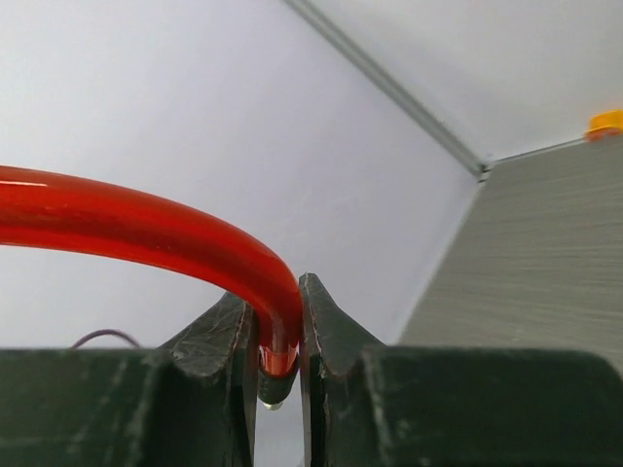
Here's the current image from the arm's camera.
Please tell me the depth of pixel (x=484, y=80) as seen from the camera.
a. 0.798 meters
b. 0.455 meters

a

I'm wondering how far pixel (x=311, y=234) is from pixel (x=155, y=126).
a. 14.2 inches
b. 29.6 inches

a

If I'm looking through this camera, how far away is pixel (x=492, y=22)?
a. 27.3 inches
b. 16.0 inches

a

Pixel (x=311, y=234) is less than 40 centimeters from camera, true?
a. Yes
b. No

b

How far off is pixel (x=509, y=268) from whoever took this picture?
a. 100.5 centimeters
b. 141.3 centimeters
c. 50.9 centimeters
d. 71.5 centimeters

d

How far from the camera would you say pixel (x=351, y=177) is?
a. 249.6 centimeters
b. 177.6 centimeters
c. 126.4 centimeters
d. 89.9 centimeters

d

